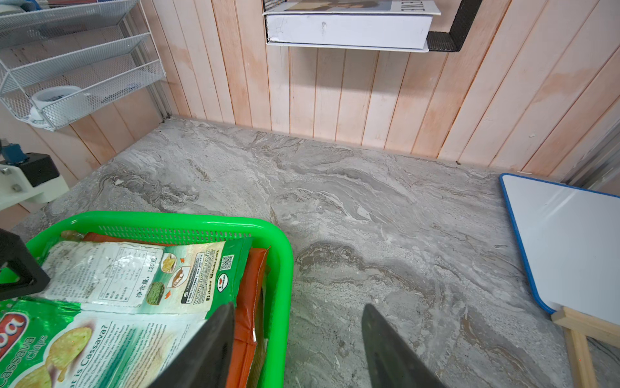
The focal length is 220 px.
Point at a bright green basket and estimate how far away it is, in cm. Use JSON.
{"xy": [166, 228], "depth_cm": 33.3}
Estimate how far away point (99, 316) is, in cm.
27.8
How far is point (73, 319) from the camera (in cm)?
27.4
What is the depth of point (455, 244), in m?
0.396
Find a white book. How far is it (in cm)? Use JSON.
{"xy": [379, 25], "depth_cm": 33.1}
